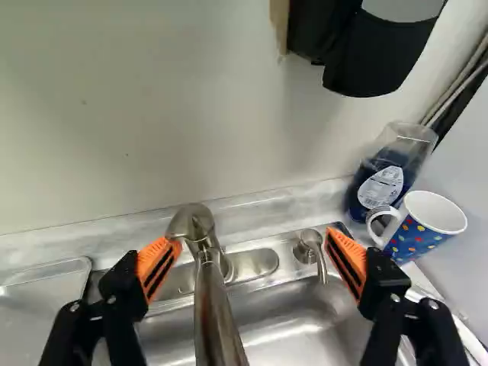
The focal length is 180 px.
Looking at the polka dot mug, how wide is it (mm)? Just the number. 95
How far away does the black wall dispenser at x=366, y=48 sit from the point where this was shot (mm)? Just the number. 151
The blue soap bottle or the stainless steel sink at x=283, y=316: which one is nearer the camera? blue soap bottle
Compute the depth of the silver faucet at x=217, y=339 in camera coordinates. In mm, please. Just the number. 132
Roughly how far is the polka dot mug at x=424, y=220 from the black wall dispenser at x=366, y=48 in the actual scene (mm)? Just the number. 283
